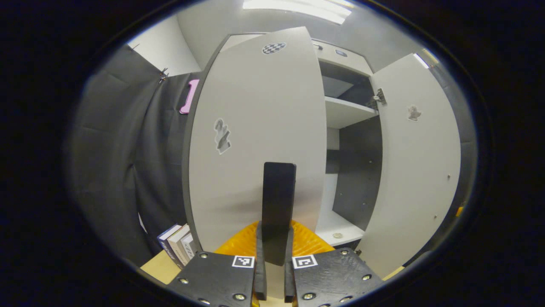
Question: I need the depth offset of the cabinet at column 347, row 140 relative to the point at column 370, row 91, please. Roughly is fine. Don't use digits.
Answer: Twenty-one centimetres

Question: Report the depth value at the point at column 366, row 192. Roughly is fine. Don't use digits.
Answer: Thirty-nine centimetres

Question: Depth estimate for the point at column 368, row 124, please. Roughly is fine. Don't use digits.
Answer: Thirty-nine centimetres

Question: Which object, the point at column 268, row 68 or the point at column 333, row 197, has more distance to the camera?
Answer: The point at column 333, row 197

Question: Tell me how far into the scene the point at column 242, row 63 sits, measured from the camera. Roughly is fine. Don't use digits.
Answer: Eighteen centimetres

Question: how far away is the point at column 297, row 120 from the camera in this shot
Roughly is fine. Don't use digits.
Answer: Sixteen centimetres

